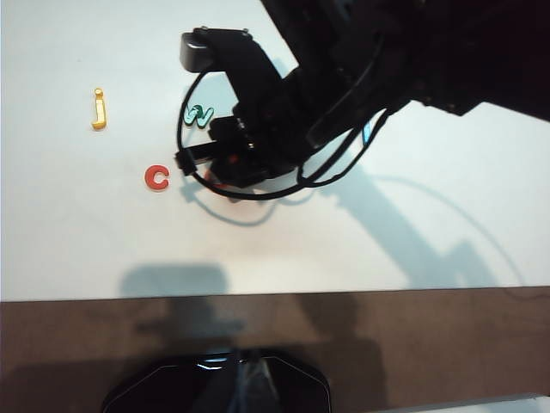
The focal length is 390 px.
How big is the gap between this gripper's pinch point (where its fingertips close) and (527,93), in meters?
0.134

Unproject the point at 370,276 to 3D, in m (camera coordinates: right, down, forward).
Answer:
(0.090, 0.070, 0.395)

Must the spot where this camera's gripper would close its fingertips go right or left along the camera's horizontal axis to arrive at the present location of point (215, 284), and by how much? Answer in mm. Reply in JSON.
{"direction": "left", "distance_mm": 54}

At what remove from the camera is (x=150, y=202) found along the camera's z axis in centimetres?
37.8

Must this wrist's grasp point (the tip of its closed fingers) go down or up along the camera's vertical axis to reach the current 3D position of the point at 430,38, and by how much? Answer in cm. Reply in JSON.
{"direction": "up", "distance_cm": 10.5}

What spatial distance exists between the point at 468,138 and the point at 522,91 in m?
0.339

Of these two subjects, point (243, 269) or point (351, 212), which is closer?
point (243, 269)

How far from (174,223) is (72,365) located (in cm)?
87.9

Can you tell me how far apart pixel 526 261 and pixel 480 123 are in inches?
6.49

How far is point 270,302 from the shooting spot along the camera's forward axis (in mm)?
1133

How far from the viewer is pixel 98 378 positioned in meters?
1.024

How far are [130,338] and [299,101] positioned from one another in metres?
0.996

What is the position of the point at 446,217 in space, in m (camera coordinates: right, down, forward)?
(0.178, 0.010, 0.425)

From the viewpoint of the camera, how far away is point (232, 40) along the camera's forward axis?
31.2cm

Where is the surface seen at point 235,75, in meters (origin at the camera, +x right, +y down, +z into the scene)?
(-0.036, -0.102, 0.302)

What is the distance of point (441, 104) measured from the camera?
17.3 cm

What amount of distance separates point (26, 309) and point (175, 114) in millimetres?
933

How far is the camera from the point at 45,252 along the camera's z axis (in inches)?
13.88

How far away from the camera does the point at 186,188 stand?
1.270 feet

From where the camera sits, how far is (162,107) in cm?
40.3

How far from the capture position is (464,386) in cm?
115.1

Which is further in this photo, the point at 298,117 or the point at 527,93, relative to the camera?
the point at 298,117

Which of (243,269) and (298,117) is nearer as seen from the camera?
(298,117)

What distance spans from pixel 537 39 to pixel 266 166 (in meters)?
0.206

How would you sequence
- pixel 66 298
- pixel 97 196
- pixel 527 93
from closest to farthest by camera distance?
pixel 527 93 < pixel 66 298 < pixel 97 196

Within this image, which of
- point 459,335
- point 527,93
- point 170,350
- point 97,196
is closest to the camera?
point 527,93

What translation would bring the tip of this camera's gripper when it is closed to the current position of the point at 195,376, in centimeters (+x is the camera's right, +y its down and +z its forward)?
(-21.0, 38.8, 89.5)
